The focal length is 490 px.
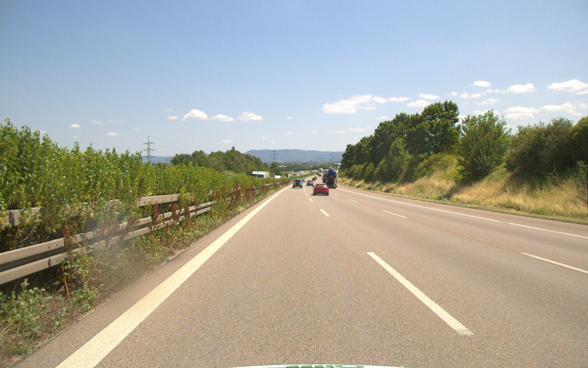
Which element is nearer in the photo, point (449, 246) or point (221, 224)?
point (449, 246)

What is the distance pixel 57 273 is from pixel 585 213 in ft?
84.3

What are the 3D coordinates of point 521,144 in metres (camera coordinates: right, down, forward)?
(17.63, -2.73, 39.21)

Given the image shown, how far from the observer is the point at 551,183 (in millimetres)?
34145

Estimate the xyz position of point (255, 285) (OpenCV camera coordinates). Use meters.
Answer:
(-0.65, 1.49, 7.43)

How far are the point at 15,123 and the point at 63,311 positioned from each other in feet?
6.90

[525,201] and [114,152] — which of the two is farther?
[525,201]

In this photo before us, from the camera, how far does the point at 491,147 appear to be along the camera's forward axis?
47.7m

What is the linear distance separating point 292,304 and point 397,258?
4510 mm

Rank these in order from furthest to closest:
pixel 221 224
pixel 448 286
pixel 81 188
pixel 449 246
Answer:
pixel 221 224 > pixel 449 246 > pixel 448 286 > pixel 81 188

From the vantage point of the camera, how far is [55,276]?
7100 millimetres

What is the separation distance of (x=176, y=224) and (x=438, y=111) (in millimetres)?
72705

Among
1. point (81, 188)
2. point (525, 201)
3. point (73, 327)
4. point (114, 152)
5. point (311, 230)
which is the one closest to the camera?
point (73, 327)

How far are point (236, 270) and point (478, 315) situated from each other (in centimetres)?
424

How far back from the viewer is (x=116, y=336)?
482 cm

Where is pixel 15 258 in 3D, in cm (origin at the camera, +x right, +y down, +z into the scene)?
(-300, 78, 524)

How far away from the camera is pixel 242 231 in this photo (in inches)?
601

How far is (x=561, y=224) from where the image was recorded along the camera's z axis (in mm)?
20612

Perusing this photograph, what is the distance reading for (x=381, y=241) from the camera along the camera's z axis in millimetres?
13338

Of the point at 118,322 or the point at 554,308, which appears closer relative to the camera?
the point at 118,322

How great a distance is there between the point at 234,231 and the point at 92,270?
844 cm

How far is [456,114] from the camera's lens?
78.8 m

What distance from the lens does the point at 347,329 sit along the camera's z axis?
5.20 m
